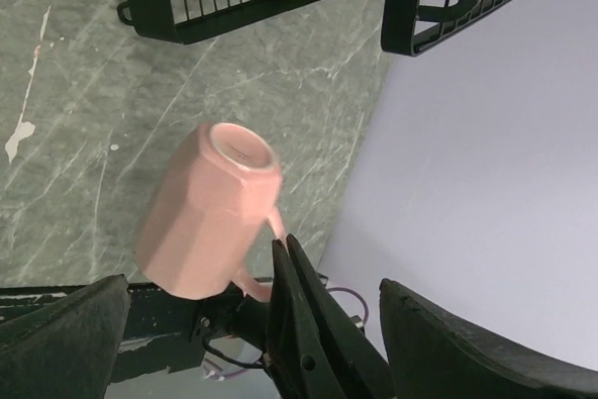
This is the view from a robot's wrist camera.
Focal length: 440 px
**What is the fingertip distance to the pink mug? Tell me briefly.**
115 millimeters away.

